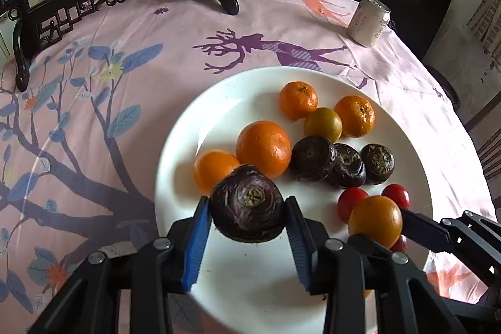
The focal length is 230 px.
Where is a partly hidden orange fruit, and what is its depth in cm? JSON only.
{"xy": [264, 145], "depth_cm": 16.0}
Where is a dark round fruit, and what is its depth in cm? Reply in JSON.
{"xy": [247, 209], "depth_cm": 11.0}
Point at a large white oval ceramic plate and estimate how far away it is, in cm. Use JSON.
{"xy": [247, 286], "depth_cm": 13.8}
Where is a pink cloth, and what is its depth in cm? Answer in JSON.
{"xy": [55, 180], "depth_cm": 15.8}
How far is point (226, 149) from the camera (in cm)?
19.1
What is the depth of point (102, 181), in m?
0.167
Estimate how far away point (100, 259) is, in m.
0.063
